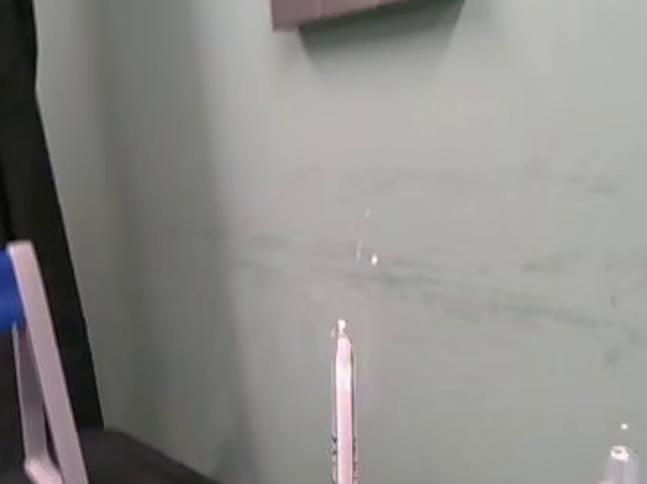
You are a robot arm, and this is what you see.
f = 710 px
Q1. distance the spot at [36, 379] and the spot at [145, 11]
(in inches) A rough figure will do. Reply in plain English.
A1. The distance from the spot at [36, 379] to the spot at [145, 11] is 27 inches.

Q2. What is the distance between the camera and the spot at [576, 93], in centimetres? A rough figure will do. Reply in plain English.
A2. Relative to the camera, the spot at [576, 93] sits at a depth of 67 centimetres.

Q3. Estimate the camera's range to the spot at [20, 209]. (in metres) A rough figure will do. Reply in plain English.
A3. Along the camera's viewing axis, the spot at [20, 209] is 0.95 metres out.

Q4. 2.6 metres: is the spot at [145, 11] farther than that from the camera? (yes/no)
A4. no

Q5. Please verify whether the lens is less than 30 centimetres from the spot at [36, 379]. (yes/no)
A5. no

